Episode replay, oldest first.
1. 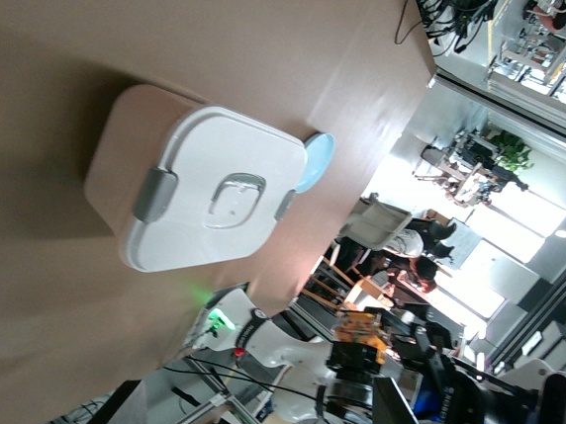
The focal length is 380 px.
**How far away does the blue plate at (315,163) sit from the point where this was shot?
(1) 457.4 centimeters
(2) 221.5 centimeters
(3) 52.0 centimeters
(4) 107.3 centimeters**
4

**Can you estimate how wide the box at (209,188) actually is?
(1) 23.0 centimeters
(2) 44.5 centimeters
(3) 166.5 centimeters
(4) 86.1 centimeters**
1

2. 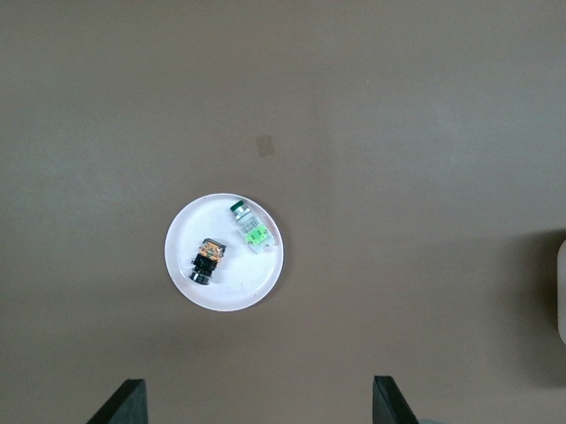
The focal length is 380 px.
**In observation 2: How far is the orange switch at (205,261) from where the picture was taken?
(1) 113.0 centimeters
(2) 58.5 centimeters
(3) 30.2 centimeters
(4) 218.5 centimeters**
2

